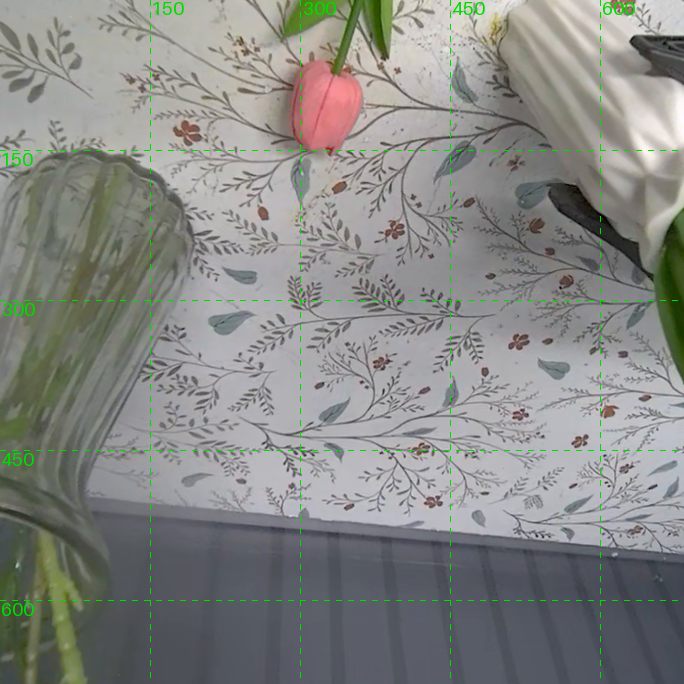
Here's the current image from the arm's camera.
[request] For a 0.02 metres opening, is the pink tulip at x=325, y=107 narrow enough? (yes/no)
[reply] no
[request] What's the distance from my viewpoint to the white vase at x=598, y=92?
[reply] The range from the camera to the white vase at x=598, y=92 is 0.257 metres.
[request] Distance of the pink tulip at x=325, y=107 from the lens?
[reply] The camera sees the pink tulip at x=325, y=107 at a depth of 0.318 metres.
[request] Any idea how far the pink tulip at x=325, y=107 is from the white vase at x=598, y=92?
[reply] Measured point to point, the pink tulip at x=325, y=107 and the white vase at x=598, y=92 are 0.135 metres apart.
